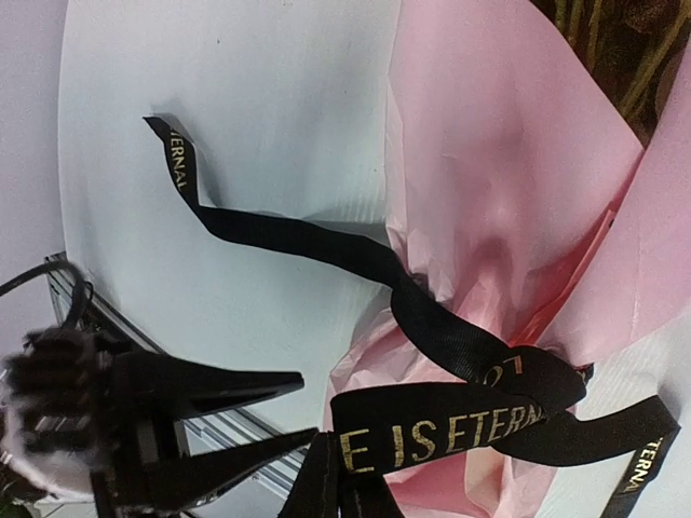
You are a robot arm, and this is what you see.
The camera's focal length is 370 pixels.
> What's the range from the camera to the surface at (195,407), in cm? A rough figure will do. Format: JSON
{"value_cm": 17}
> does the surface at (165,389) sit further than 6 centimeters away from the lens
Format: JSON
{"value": true}
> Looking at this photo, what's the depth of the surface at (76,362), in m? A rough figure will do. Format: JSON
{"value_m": 0.13}
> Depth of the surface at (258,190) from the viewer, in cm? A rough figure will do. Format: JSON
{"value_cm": 25}
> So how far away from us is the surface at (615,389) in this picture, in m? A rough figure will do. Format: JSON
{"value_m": 0.17}
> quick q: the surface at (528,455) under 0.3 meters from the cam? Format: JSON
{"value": true}
